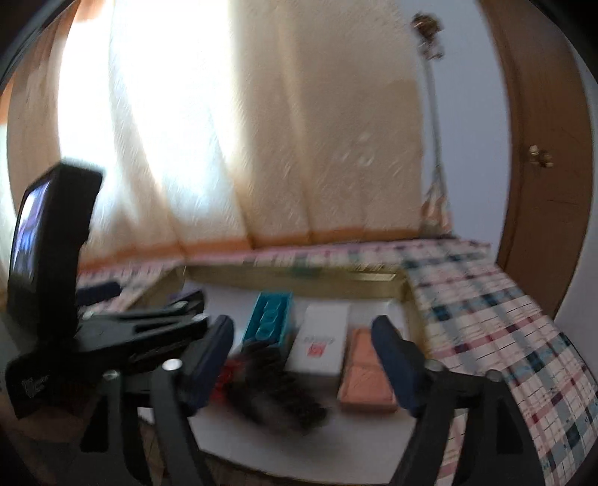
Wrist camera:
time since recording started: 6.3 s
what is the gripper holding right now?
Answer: nothing, its fingers look open
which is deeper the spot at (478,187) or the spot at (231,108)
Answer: the spot at (478,187)
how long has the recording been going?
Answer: it has been going for 6.3 seconds.
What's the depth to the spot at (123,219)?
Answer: 393 millimetres
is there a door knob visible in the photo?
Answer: yes, on the brown door
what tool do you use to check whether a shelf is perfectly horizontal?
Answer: a spirit level
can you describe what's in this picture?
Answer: a gripper with dark fingers is over a tray of small items on a table with a checkered cloth, with a light curtain and a brown door behind.
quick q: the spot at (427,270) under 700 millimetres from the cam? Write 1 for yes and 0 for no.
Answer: 1
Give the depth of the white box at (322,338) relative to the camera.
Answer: 175 millimetres
